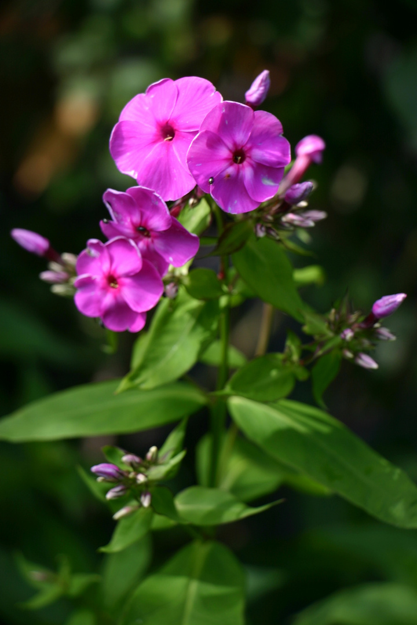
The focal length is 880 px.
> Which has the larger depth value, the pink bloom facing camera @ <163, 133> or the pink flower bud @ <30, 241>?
I'd go with the pink flower bud.
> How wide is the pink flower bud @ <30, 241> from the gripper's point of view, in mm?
That'd be about 5 mm.
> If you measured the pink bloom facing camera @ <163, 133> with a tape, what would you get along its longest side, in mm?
Around 26 mm, longest side.
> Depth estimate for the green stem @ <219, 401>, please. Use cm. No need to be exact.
Close to 24 cm.
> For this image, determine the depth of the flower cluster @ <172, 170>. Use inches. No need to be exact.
I'd estimate 7 in.
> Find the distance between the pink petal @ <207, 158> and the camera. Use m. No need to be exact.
Its depth is about 0.18 m.
